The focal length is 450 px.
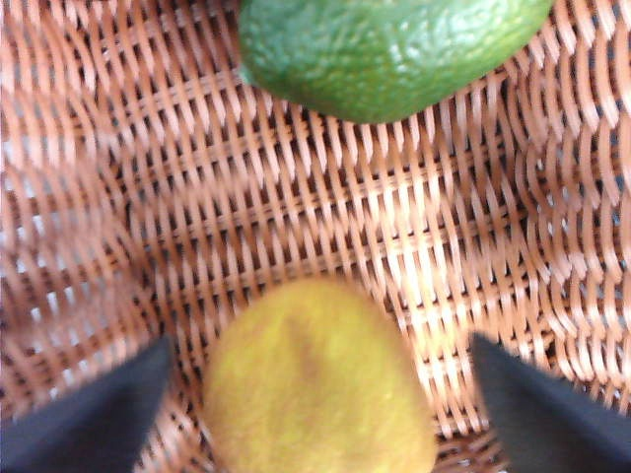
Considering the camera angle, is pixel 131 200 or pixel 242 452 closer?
pixel 242 452

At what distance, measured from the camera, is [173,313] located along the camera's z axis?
6.19 inches

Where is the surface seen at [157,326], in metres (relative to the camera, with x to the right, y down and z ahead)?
(-0.058, 0.031, 0.157)

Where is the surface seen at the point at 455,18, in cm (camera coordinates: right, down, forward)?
(2.9, -4.7, 9.7)

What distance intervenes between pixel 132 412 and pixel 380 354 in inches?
2.30

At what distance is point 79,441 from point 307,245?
8.7 cm

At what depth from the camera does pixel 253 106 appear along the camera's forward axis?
14.9cm

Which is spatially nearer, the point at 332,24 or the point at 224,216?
the point at 332,24

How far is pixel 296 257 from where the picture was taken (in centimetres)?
15.3

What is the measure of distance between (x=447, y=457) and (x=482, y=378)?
0.063 meters

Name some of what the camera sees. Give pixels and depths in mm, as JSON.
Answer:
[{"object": "golden oval fruit", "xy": [315, 384], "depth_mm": 107}]

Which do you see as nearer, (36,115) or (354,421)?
(354,421)

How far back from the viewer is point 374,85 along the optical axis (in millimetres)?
106

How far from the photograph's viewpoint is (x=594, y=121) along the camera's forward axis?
11.8 cm

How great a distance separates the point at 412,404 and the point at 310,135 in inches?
3.53

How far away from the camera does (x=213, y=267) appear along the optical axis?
0.508ft

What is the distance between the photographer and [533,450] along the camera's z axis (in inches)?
3.66

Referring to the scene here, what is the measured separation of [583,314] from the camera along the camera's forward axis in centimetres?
13.7
